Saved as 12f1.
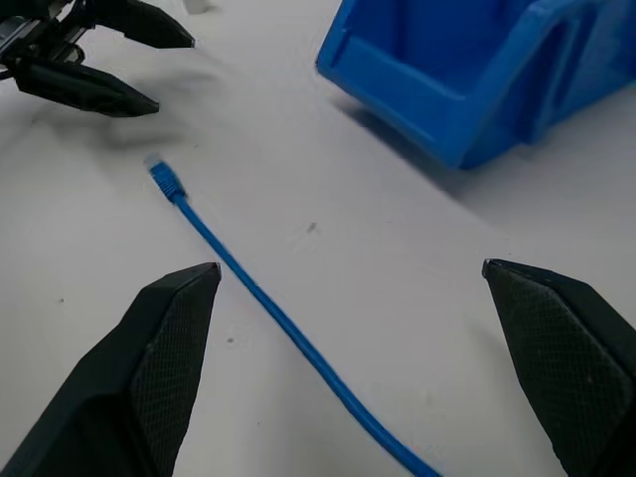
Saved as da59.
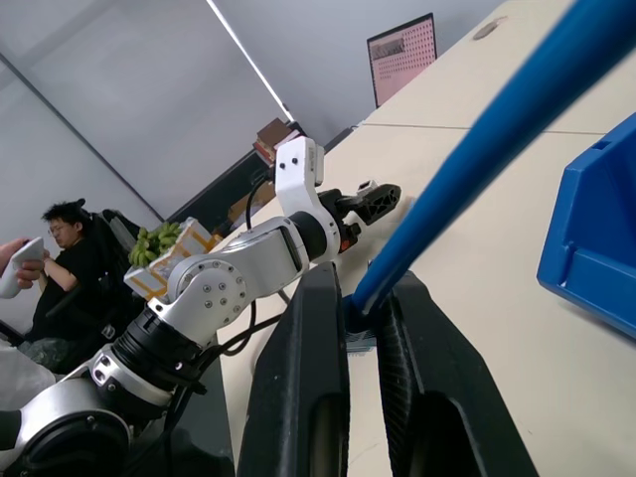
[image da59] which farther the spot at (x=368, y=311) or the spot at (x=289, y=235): The spot at (x=289, y=235)
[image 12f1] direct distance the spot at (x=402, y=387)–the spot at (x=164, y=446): 9.7 cm
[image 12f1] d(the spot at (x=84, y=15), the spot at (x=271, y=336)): 26.0 cm
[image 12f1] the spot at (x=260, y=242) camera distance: 19.4 cm
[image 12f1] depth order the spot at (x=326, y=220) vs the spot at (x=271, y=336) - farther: The spot at (x=326, y=220)
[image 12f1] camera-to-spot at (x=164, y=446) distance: 6.6 cm
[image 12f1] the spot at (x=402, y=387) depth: 14.2 cm
